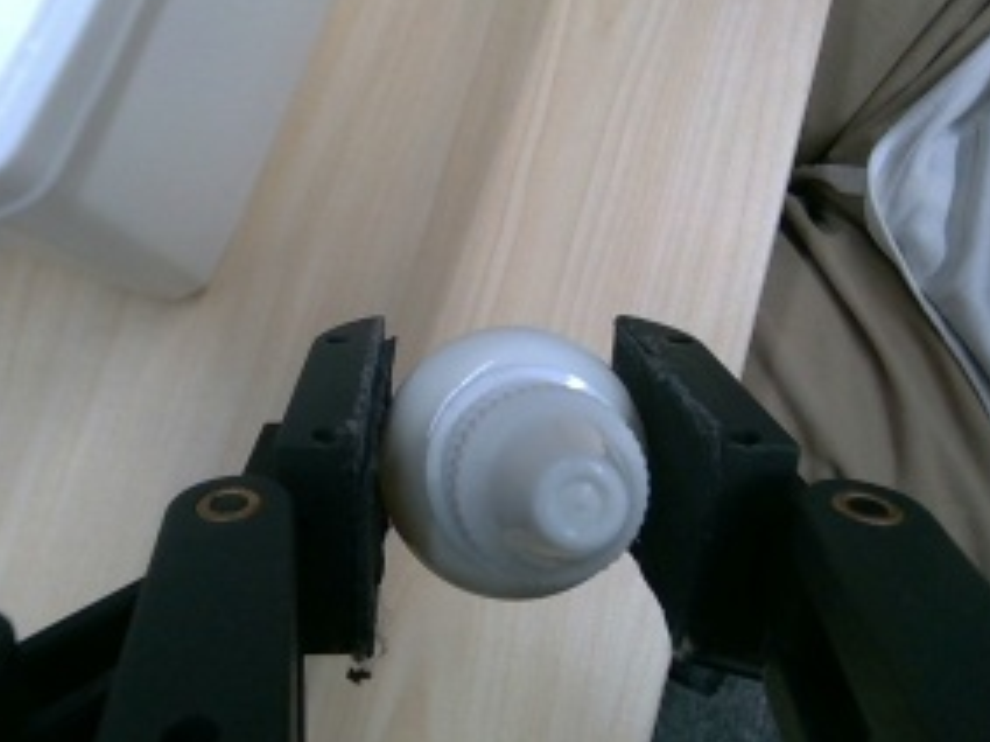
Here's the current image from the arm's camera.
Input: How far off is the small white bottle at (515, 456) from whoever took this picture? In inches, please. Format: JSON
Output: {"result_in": 3.1}
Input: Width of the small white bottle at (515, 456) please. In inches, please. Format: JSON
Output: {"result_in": 1.1}
